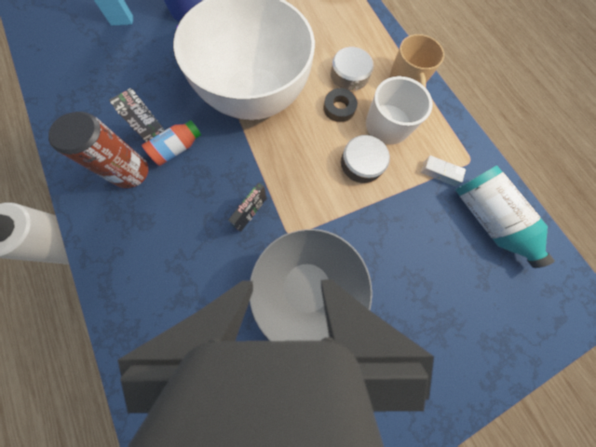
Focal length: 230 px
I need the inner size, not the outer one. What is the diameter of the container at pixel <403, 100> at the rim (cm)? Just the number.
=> 9.5
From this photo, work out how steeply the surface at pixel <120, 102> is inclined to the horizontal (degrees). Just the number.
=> 0
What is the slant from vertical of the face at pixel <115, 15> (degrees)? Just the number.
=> 0
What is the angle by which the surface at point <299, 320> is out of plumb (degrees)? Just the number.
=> 35
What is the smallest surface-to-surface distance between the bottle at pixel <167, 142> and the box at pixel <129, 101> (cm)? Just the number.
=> 0.7
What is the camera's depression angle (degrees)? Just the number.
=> 75
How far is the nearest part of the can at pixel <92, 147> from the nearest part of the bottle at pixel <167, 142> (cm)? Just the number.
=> 1.6
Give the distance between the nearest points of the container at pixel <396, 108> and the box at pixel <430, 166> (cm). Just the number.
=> 5.5
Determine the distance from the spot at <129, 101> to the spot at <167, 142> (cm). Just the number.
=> 7.2
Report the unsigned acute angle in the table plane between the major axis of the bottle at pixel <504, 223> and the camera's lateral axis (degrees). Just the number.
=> 60
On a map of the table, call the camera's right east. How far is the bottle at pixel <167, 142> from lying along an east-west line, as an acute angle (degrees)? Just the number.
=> 39
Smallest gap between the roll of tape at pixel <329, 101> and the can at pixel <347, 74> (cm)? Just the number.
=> 1.2
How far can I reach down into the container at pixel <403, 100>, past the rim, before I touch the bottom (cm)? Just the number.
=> 6.1
